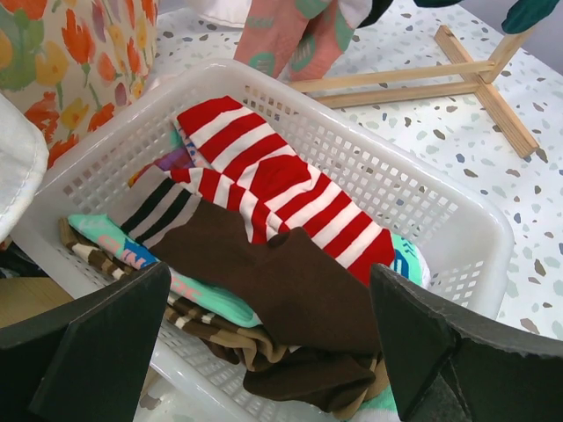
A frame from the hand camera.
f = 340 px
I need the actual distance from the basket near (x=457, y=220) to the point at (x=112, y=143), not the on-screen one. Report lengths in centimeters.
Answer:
approx. 32.3 cm
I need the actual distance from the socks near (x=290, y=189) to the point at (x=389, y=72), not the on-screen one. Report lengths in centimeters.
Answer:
approx. 24.5 cm
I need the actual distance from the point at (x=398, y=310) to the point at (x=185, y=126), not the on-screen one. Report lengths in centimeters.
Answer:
approx. 27.9 cm
